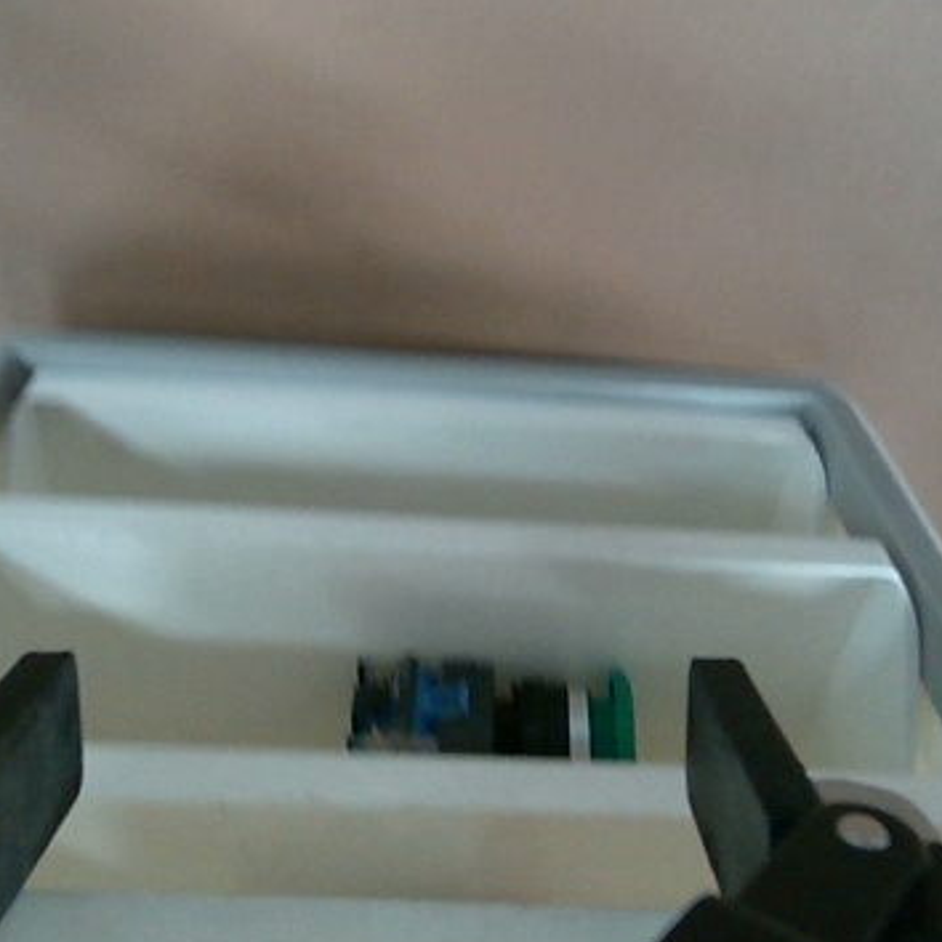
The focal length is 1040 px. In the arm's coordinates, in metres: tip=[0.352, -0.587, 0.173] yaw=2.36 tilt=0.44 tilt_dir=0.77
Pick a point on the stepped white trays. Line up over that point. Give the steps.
Stepped white trays: pixel (392, 472)
Going straight down, the gripper lands at: (420, 230)
Error right in the image ≈ -0.010 m
Error up in the image ≈ -0.075 m
Image right, in the arm's axes = (cos(yaw), sin(yaw)) = (cos(2.36), sin(2.36)) = (-0.710, 0.704)
Image up, in the arm's axes = (-sin(yaw), cos(yaw)) = (-0.704, -0.710)
Move = error right * image right + error up * image up = -0.010 * (-0.710, 0.704) + (-0.075) * (-0.704, -0.710) = (0.060, 0.046) m
Target = tip + move = (0.352, -0.587) + (0.060, 0.046) = (0.412, -0.541) m
Length of the move = sqrt(0.060^2 + 0.046^2) = 0.076 m
Already lined up (within 0.02 m)? 0.076 >= 0.02, so no
